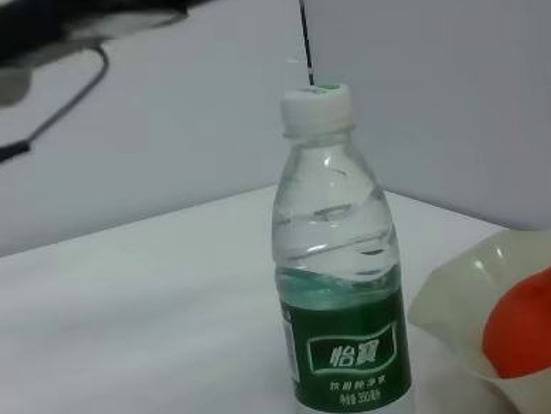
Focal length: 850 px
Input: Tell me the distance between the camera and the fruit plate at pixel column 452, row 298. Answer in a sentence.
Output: That's 19.0 in.
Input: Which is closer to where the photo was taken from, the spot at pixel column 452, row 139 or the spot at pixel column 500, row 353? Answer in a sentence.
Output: The spot at pixel column 500, row 353 is closest.
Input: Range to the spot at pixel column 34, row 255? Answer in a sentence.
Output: I'd say 32.1 in.
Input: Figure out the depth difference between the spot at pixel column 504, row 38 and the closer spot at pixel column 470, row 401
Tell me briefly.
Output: by 8.0 in
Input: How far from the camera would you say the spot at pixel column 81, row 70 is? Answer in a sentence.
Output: That's 33.1 in.
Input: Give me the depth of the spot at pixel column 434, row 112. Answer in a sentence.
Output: Its depth is about 30.0 in.
